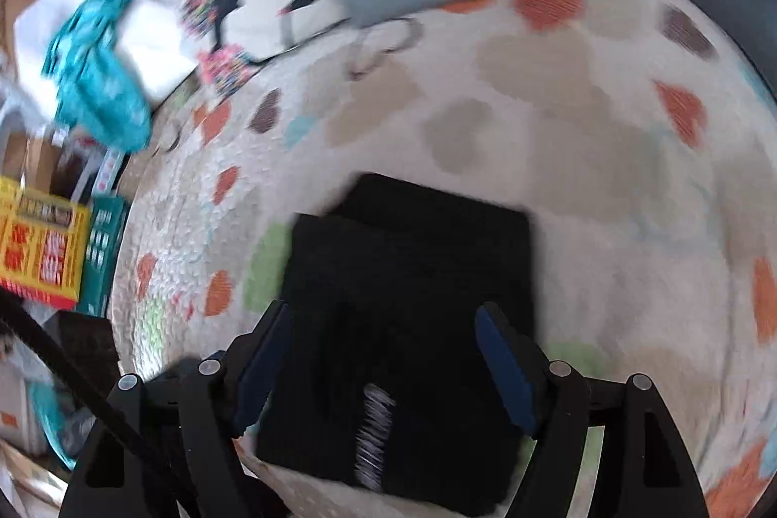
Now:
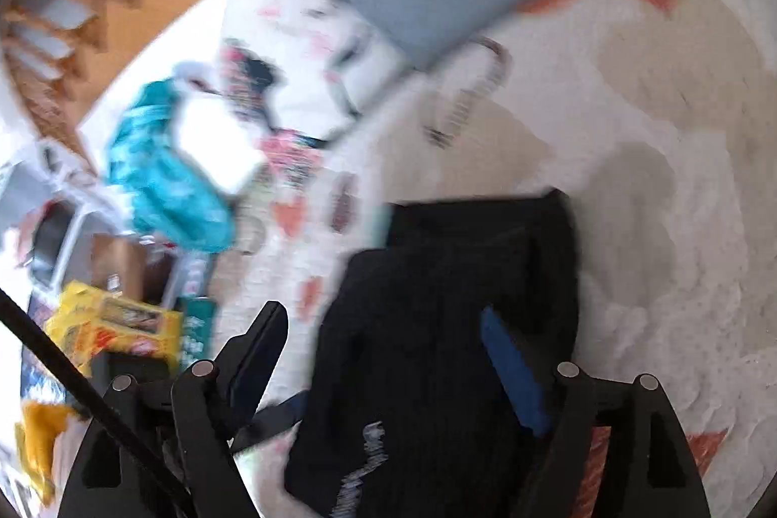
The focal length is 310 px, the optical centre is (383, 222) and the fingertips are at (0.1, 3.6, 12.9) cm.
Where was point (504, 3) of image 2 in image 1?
[438, 0]
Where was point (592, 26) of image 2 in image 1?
[487, 29]
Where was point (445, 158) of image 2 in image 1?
[356, 88]
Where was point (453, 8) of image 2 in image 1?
out of view
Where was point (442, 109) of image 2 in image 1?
[363, 57]
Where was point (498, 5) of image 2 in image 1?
[434, 1]
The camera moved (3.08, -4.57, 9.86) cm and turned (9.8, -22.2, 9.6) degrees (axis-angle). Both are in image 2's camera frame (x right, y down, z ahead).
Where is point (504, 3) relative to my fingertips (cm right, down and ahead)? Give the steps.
Same point in image 1: (438, 0)
Lens distortion: too large to triangulate
Depth ≈ 20.5 cm
Right of the camera ≈ 10.6 cm
Down from the camera ≈ -19.1 cm
Offset = (right, down, depth) - fingertips = (10.6, -19.1, 20.5) - (0.1, 3.6, 12.9) = (10.5, -22.7, 7.6) cm
Between the fingers? no
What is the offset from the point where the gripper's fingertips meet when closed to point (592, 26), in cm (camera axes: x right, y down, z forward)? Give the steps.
Same point in image 1: (487, 29)
Lens distortion: too large to triangulate
Depth ≈ 13.8 cm
Right of the camera ≈ 13.9 cm
Down from the camera ≈ -13.0 cm
Offset = (right, down, depth) - fingertips = (13.9, -13.0, 13.8) - (0.1, 3.6, 12.9) = (13.8, -16.6, 0.9) cm
Between the fingers? no
